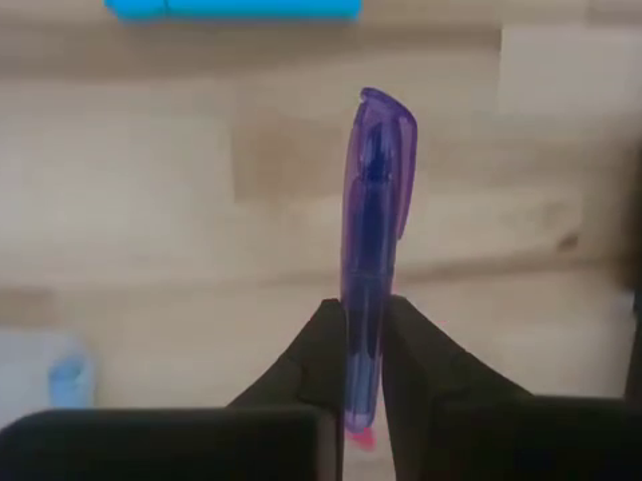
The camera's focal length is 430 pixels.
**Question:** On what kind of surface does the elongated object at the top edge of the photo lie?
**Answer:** It lies on a light-coloured wooden surface.

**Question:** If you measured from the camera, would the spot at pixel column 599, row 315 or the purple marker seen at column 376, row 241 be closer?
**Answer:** the purple marker seen at column 376, row 241

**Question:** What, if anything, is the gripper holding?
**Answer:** The gripper is holding a translucent purple pen or marker.

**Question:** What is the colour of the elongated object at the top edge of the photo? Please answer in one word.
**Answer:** Blue

